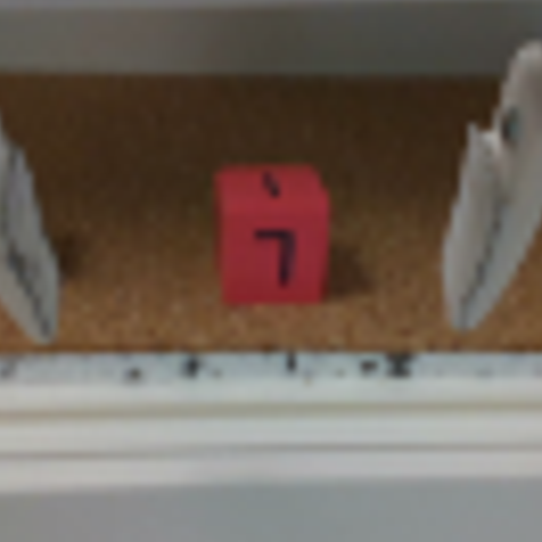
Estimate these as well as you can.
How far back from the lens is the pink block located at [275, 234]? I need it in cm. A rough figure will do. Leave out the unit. 28
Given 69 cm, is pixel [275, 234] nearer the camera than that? Yes
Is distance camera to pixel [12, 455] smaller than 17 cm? No
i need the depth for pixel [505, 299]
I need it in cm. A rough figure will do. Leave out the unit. 30
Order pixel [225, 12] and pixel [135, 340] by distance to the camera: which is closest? pixel [135, 340]
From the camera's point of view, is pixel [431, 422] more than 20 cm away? Yes
